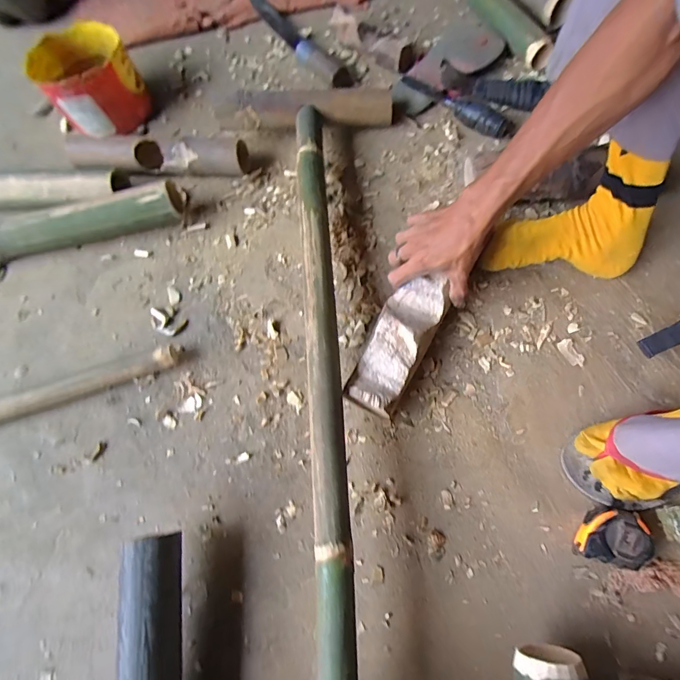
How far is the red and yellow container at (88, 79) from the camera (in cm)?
69.3
